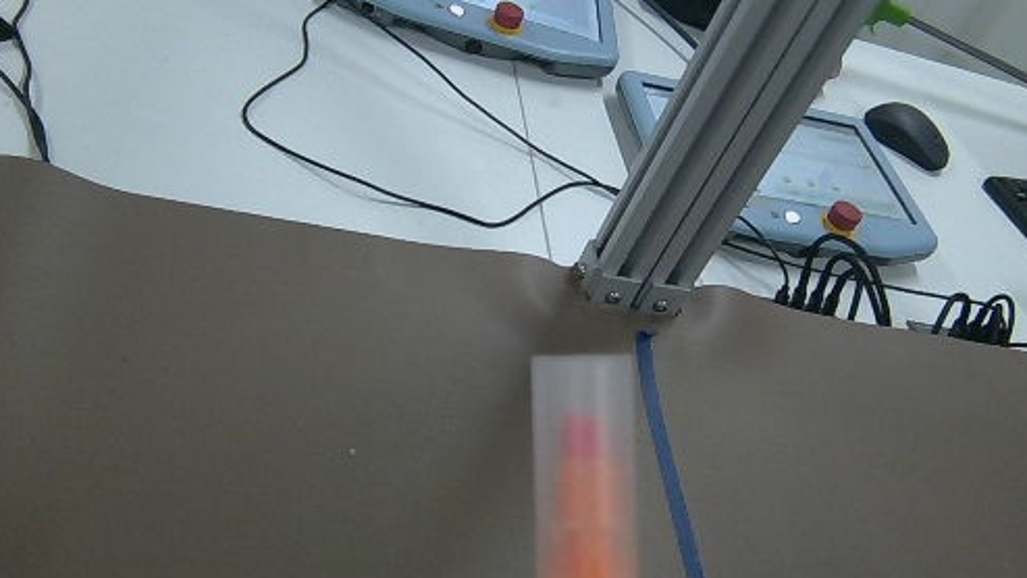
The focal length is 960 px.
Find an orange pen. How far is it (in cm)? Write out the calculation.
Position in the image: (578, 391)
Opposite edges: (540, 569), (635, 568)
Size in pixels = √((635 - 540)² + (569 - 568)²) = 95 px
Physical size ≈ 1.4 cm
Depth = focal length · physical size / size in pixels = 960 · 1.4 / 95 = 14.1 cm
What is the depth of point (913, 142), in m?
1.109
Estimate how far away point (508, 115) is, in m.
0.901
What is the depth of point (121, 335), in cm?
46.0
